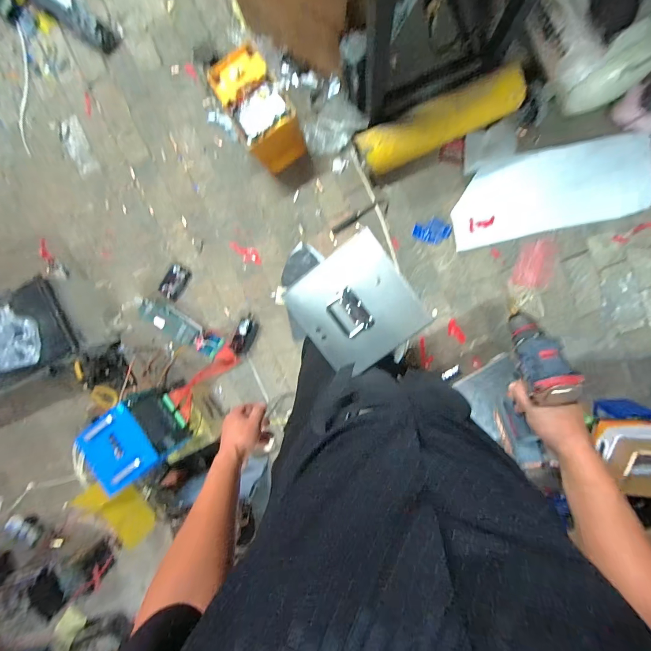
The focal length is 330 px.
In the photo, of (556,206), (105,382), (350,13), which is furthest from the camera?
(105,382)

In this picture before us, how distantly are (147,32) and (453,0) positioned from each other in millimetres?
1201

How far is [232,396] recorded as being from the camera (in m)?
1.507

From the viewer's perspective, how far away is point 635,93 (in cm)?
112.3

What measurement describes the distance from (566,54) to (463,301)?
82.8cm

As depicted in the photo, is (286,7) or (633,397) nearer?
(286,7)

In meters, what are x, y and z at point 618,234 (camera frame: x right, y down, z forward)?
(1.118, -0.347, 1.251)

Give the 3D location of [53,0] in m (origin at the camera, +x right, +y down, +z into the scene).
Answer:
(-0.990, -1.180, 1.192)

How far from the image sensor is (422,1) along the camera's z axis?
119.9 cm

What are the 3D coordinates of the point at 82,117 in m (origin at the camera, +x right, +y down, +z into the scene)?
(-1.024, -0.875, 1.380)

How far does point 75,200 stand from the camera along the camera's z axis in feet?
4.680

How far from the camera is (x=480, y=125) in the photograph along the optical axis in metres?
1.222

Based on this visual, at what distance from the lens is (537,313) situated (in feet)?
4.328

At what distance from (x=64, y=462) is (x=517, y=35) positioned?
278.7 cm

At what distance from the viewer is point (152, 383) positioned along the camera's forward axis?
151.1 centimetres

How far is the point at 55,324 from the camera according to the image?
51.51 inches

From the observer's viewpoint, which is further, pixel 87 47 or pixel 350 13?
pixel 87 47

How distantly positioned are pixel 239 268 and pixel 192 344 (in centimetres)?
38.6

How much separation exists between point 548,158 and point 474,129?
30.3cm

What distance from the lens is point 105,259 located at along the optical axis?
147.6cm

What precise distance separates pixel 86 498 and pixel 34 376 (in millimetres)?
613

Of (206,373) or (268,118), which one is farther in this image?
(206,373)

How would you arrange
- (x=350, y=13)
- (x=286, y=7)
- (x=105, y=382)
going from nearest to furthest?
(x=350, y=13) → (x=286, y=7) → (x=105, y=382)
